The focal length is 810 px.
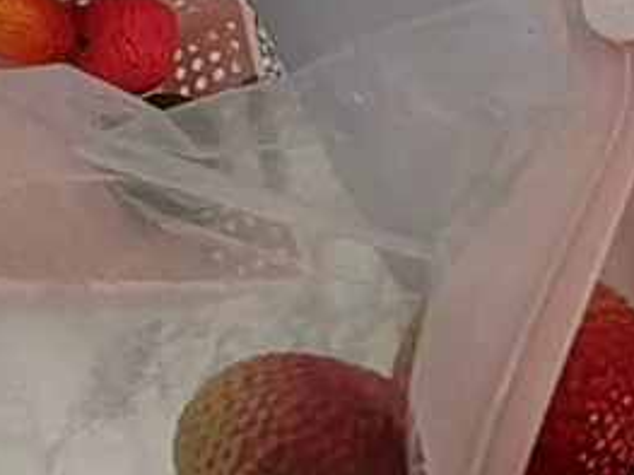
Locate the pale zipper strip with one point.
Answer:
(546, 276)

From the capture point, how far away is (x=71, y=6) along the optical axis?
49.4 cm

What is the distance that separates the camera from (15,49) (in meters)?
0.427

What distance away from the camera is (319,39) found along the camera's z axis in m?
0.753

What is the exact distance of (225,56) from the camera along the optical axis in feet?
1.800
